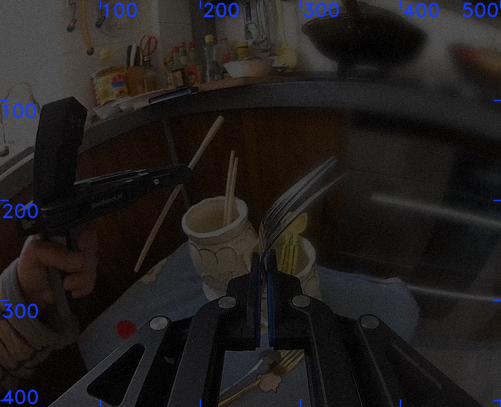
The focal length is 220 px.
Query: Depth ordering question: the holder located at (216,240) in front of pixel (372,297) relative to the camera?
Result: yep
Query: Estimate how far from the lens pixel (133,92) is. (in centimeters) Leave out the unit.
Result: 78.1
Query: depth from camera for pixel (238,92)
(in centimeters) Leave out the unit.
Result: 38.2
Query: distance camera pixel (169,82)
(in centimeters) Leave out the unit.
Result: 80.0
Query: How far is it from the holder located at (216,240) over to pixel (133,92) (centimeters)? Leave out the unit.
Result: 89.8
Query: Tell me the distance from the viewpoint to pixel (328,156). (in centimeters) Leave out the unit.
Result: 38.7
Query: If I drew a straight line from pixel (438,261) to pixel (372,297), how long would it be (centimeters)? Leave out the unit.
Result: 24.4
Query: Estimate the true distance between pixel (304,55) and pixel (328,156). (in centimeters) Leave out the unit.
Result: 65.9
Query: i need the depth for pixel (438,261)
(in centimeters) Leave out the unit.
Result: 34.8
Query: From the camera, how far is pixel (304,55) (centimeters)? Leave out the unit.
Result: 75.8
